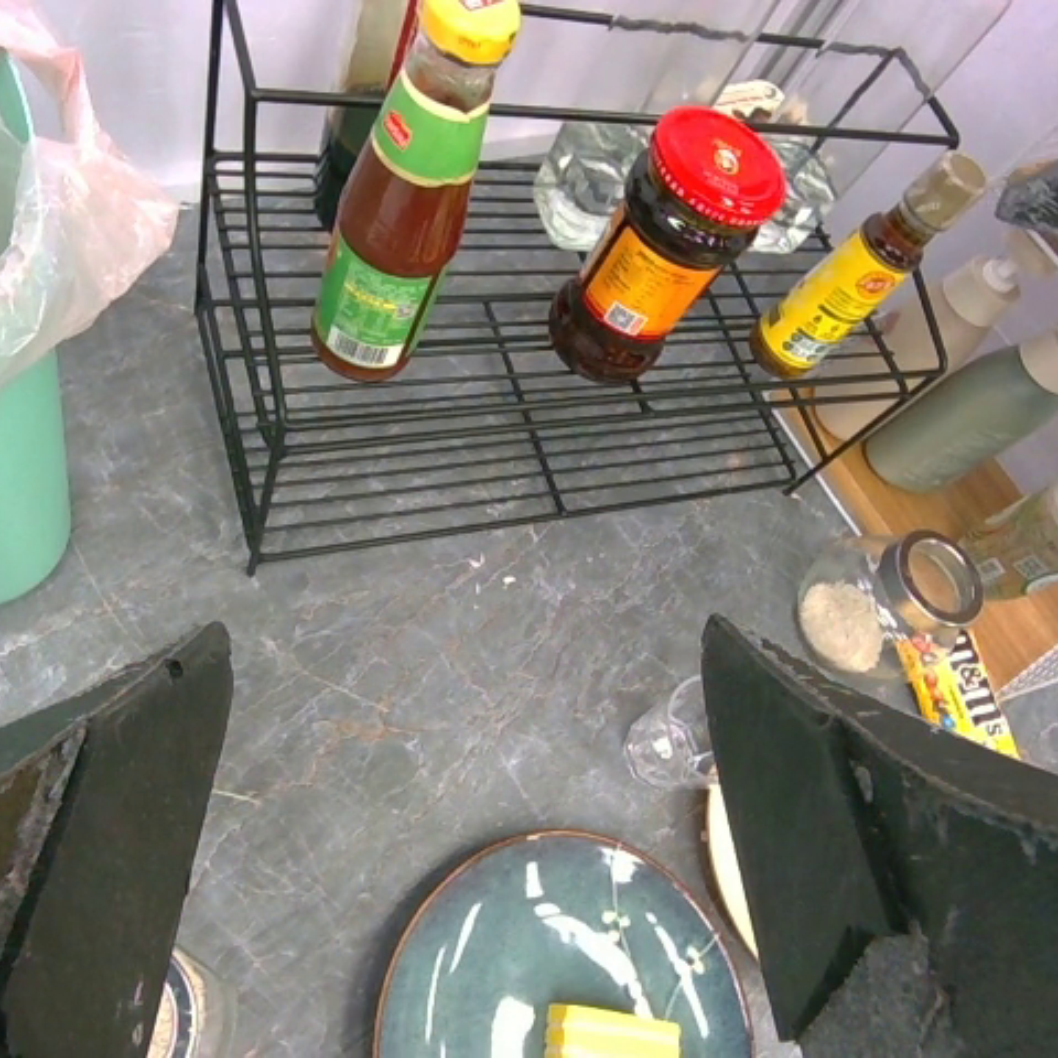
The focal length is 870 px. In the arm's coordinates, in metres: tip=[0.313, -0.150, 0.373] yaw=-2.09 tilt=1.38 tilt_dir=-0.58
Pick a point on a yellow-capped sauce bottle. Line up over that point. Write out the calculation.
Yellow-capped sauce bottle: pixel (843, 292)
Going straight down, the gripper lands at: (277, 885)
Gap right in the picture ≈ 0.256 m
Gap up in the picture ≈ 0.284 m
Picture right, in the arm's axes = (cos(yaw), sin(yaw)) = (cos(-2.09), sin(-2.09)) = (-0.496, -0.868)
Picture up, in the arm's axes = (-sin(yaw), cos(yaw)) = (0.868, -0.496)
Move = gap right × picture right + gap up × picture up = 0.256 × (-0.496, -0.868) + 0.284 × (0.868, -0.496) = (0.120, -0.363) m
New position = tip + move = (0.313, -0.150) + (0.120, -0.363) = (0.433, -0.513) m
Distance to move = √(0.120² + (-0.363)²) = 0.382 m
Lined up to begin with (within 0.02 m)? 0.382 ≥ 0.02, so no
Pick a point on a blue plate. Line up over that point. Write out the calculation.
Blue plate: pixel (558, 915)
Going straight down, the gripper lands at: (277, 885)
Gap right in the picture ≈ 0.156 m
Gap up in the picture ≈ -0.012 m
Picture right, in the arm's axes = (cos(yaw), sin(yaw)) = (cos(-2.09), sin(-2.09)) = (-0.496, -0.868)
Picture up, in the arm's axes = (-sin(yaw), cos(yaw)) = (0.868, -0.496)
Move = gap right × picture right + gap up × picture up = 0.156 × (-0.496, -0.868) + (-0.012) × (0.868, -0.496) = (-0.088, -0.129) m
New position = tip + move = (0.313, -0.150) + (-0.088, -0.129) = (0.225, -0.279) m
Distance to move = √((-0.088)² + (-0.129)²) = 0.156 m
Lined up to begin with (within 0.02 m)? 0.156 ≥ 0.02, so no
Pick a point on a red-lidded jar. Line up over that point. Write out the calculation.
Red-lidded jar: pixel (706, 186)
Going straight down, the gripper lands at: (277, 885)
Gap right in the picture ≈ 0.131 m
Gap up in the picture ≈ 0.251 m
Picture right, in the arm's axes = (cos(yaw), sin(yaw)) = (cos(-2.09), sin(-2.09)) = (-0.496, -0.868)
Picture up, in the arm's axes = (-sin(yaw), cos(yaw)) = (0.868, -0.496)
Move = gap right × picture right + gap up × picture up = 0.131 × (-0.496, -0.868) + 0.251 × (0.868, -0.496) = (0.153, -0.238) m
New position = tip + move = (0.313, -0.150) + (0.153, -0.238) = (0.466, -0.388) m
Distance to move = √(0.153² + (-0.238)²) = 0.283 m
Lined up to begin with (within 0.02 m)? 0.283 ≥ 0.02, so no
